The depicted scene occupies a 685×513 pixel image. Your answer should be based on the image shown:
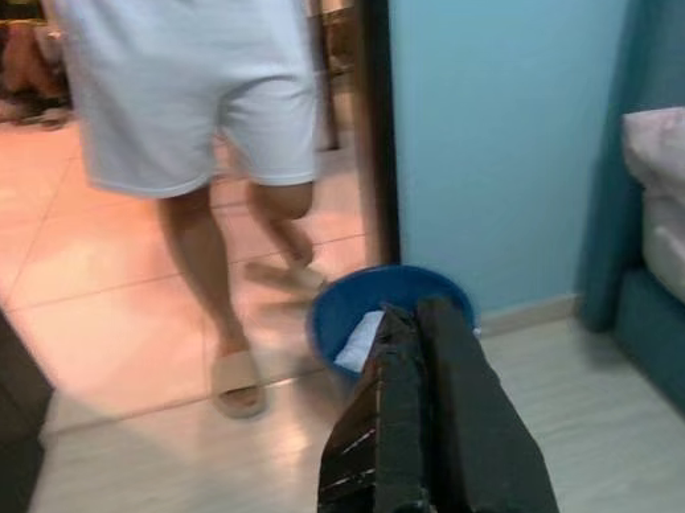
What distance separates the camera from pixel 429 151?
0.961m

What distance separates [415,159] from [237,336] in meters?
0.573

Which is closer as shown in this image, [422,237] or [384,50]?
[384,50]

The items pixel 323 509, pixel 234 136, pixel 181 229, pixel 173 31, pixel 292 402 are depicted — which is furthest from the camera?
pixel 292 402

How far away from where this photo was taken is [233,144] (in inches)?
35.83

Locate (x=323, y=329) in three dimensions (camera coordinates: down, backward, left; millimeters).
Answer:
(143, -1055, 37)

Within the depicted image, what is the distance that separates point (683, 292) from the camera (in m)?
0.911

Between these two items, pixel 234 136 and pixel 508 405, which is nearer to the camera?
pixel 508 405

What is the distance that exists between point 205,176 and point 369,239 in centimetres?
36.8

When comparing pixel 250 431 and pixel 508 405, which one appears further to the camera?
pixel 250 431

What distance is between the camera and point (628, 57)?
900mm

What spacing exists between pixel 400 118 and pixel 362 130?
0.096 meters

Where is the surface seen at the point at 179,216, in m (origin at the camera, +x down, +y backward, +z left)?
(-0.075, -1.012, 0.302)

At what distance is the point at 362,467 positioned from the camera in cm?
6.6

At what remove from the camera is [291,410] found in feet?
3.811

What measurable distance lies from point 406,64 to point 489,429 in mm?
867

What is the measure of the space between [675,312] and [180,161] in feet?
2.945

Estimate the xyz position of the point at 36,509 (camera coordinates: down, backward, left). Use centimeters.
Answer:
(47.6, -101.3, 57.5)

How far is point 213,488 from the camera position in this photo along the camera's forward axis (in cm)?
101.9

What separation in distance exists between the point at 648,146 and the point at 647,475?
57.7 centimetres

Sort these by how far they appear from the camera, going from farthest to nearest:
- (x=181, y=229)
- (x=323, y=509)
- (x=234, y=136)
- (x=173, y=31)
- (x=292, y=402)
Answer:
(x=292, y=402) → (x=181, y=229) → (x=234, y=136) → (x=173, y=31) → (x=323, y=509)

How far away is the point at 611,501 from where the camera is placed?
2.957 ft

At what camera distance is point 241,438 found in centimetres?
111.2
